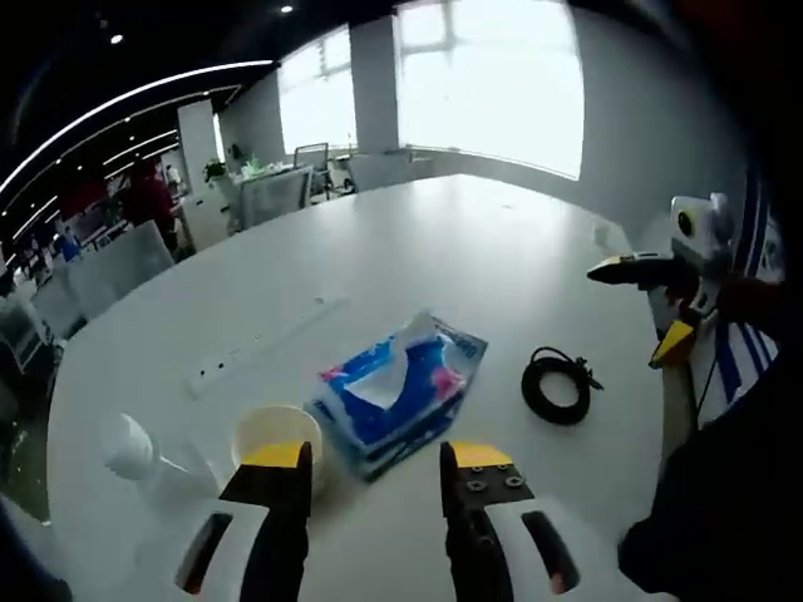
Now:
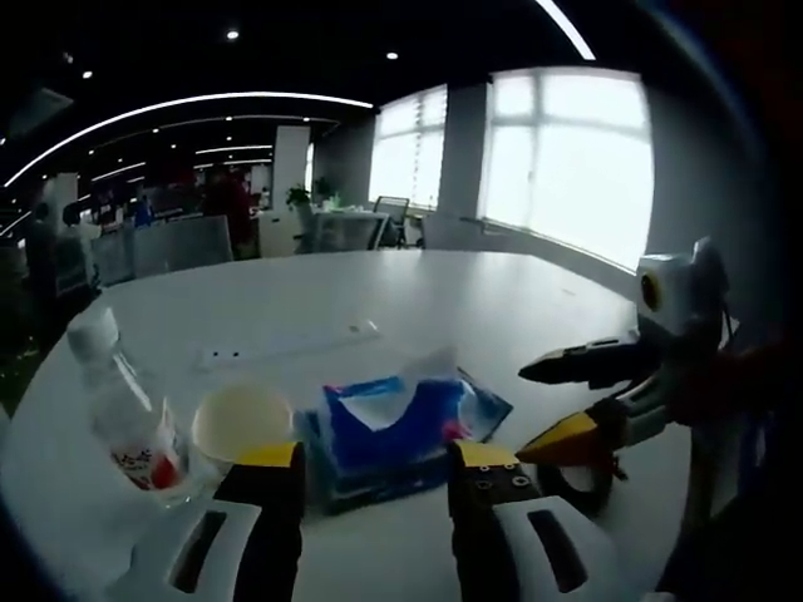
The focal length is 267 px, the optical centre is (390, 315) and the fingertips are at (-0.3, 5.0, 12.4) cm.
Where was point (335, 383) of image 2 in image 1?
[328, 366]
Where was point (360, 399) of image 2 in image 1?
[363, 381]
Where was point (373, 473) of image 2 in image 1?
[391, 440]
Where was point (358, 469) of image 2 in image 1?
[378, 441]
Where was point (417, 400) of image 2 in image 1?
[410, 366]
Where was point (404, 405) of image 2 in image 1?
[402, 376]
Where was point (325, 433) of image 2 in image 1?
[341, 418]
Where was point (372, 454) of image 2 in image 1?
[387, 425]
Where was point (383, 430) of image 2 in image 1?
[393, 405]
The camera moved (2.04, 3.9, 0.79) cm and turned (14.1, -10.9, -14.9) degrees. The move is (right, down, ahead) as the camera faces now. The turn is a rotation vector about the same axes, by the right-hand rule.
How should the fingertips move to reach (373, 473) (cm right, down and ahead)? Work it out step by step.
Same point in image 1: (391, 440)
Lens distortion: too large to triangulate
Estimated depth ≈ 19.3 cm
Right of the camera ≈ -1.5 cm
Down from the camera ≈ 13.1 cm
From the fingertips = (right, down, depth) − fingertips = (-1.5, 13.1, 19.3) − (-0.3, 5.0, 12.4) = (-1.2, 8.1, 6.9) cm
If I closed now, would that point be between the fingertips? no
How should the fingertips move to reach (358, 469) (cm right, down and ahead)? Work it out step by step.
Same point in image 1: (378, 441)
Lens distortion: too large to triangulate
Estimated depth ≈ 19.3 cm
Right of the camera ≈ -2.7 cm
Down from the camera ≈ 12.7 cm
From the fingertips = (right, down, depth) − fingertips = (-2.7, 12.7, 19.3) − (-0.3, 5.0, 12.4) = (-2.4, 7.7, 6.9) cm
If I closed now, would that point be between the fingertips? no
